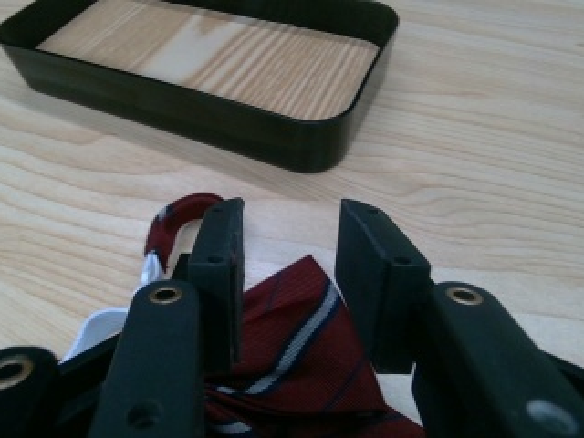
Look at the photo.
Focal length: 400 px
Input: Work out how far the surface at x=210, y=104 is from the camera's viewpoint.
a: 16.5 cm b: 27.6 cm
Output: a
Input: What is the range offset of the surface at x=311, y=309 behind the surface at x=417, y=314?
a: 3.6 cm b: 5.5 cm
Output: b
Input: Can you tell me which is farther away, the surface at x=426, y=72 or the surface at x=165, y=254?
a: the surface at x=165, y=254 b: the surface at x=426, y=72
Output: b
